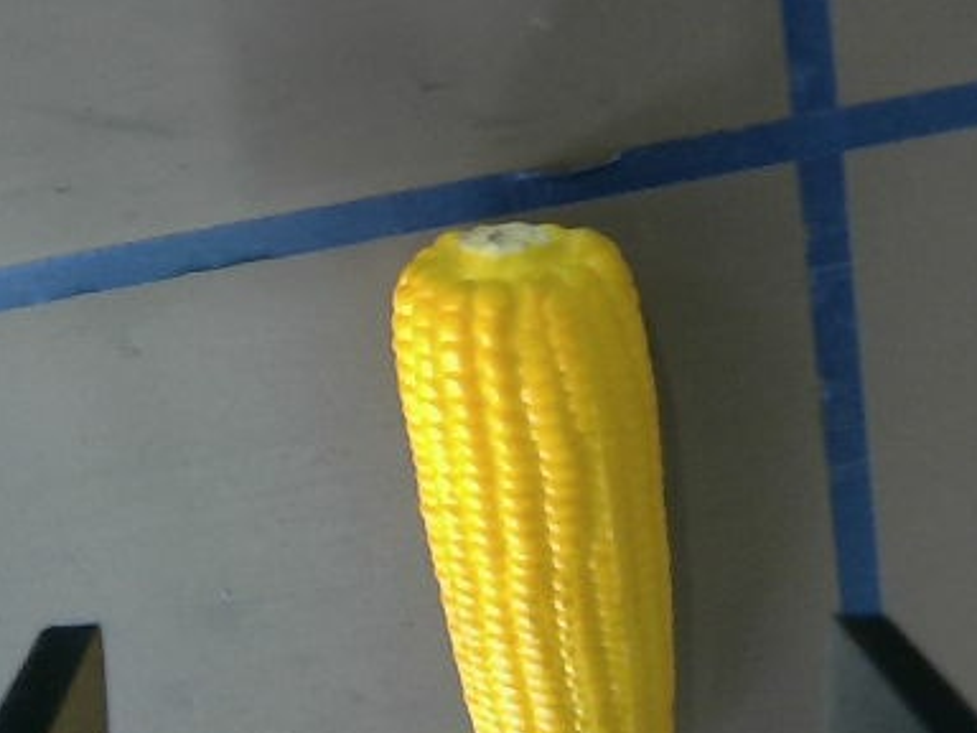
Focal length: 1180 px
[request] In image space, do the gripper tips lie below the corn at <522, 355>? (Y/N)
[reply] Y
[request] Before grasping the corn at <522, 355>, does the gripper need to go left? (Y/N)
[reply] N
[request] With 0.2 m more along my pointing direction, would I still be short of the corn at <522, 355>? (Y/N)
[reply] N
